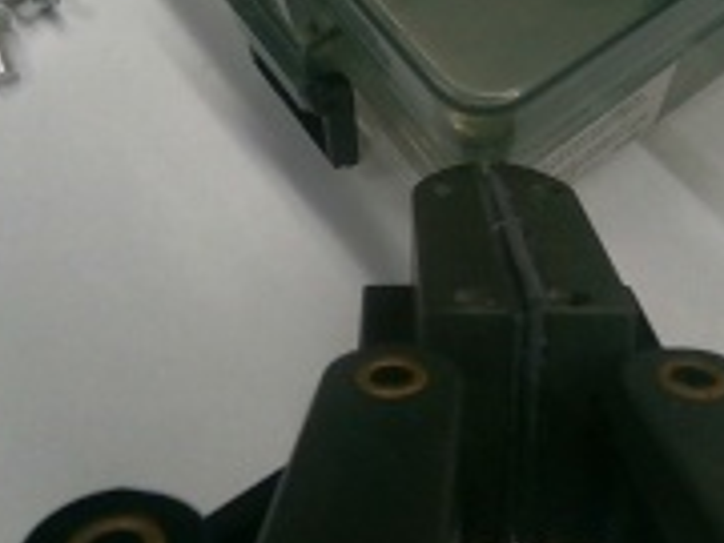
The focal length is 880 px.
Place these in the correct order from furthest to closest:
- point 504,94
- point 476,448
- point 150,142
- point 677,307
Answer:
point 150,142
point 677,307
point 504,94
point 476,448

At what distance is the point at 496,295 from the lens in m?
0.079

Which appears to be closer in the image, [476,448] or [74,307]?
[476,448]

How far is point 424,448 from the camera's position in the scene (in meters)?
0.065

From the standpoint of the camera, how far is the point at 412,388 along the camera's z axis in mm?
72

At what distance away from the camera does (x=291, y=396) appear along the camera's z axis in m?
0.138

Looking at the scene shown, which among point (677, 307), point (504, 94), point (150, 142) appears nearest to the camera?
point (504, 94)

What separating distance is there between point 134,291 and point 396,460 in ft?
0.305

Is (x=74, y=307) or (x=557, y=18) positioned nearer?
(x=557, y=18)

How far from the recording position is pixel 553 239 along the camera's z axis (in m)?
0.086

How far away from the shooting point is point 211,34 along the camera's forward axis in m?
0.160

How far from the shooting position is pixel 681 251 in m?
0.136

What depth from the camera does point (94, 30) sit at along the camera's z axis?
164 millimetres

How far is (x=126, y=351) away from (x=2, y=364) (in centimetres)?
2.1

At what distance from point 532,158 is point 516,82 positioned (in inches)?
0.48

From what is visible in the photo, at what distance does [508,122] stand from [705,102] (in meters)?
0.057

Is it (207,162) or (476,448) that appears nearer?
(476,448)

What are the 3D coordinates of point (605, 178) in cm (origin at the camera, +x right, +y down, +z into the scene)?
(4.0, -1.5, 14.1)

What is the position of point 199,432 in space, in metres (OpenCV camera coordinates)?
(-0.025, 0.025, 0.139)

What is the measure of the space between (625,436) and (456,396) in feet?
0.045

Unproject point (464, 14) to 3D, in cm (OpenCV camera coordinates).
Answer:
(1.3, -3.2, 10.5)

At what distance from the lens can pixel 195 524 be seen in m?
0.061

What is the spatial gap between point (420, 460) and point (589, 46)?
0.199ft
